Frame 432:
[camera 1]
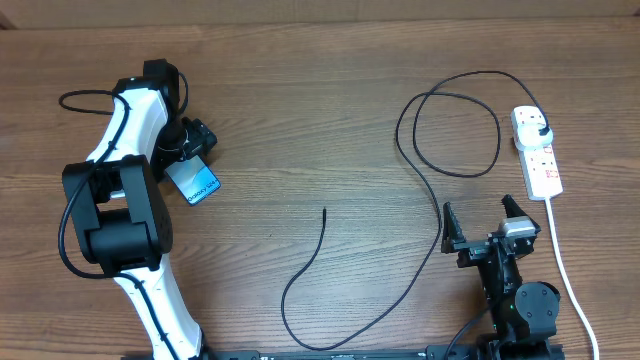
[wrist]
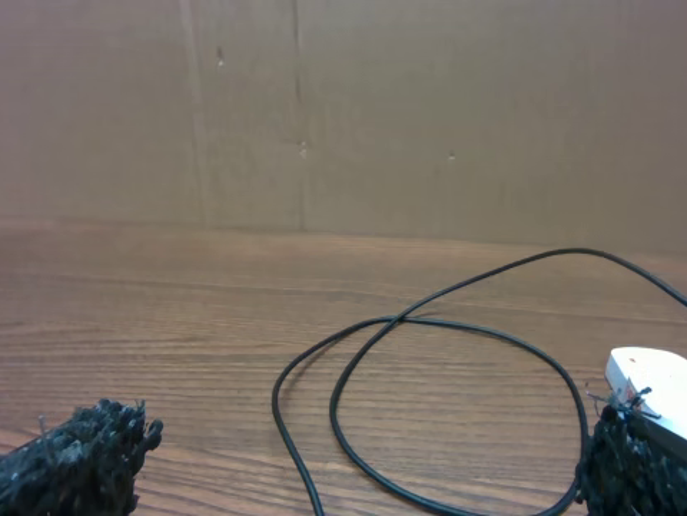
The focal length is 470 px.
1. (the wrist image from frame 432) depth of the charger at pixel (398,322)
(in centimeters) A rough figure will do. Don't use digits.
Forty-five centimetres
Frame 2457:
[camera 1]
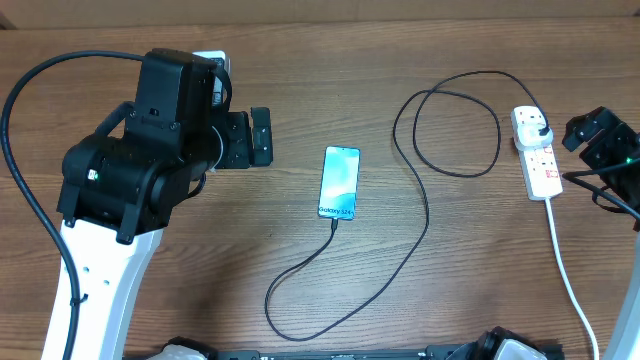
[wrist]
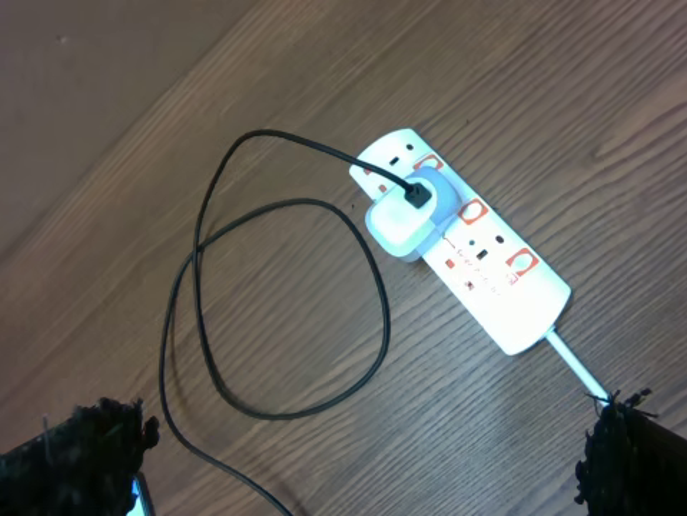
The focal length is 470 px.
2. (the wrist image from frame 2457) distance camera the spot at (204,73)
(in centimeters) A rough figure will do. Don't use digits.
Fifty-three centimetres
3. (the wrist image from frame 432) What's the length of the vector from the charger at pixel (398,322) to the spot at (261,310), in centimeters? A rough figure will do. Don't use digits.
Fourteen centimetres
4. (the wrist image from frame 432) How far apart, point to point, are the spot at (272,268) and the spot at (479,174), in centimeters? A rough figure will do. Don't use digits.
Twenty-eight centimetres
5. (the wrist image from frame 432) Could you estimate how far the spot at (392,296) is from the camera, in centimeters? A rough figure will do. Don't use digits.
Fifty centimetres
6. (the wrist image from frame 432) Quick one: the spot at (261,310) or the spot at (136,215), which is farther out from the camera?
The spot at (136,215)
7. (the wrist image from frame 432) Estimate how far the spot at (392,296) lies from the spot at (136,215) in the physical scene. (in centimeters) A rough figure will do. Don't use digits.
Forty-two centimetres
